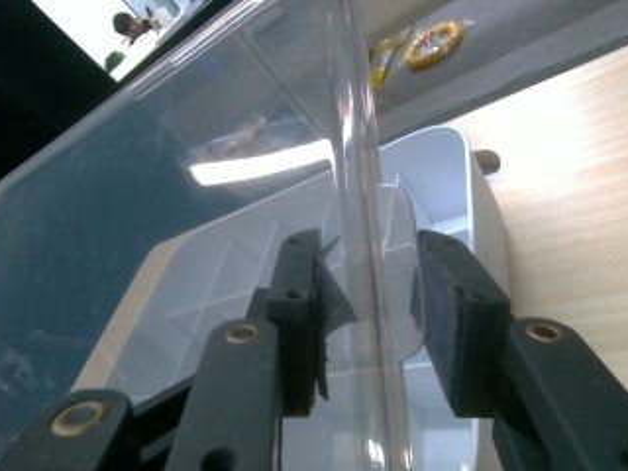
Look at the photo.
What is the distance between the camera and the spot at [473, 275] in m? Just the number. 0.079
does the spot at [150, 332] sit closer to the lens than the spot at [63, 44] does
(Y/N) Y.
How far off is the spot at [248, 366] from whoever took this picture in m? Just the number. 0.062
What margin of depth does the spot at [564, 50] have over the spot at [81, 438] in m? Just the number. 1.235
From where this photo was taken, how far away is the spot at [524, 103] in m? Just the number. 0.349
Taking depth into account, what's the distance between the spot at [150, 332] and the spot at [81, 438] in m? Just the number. 0.195
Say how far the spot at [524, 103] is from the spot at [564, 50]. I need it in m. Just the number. 1.208
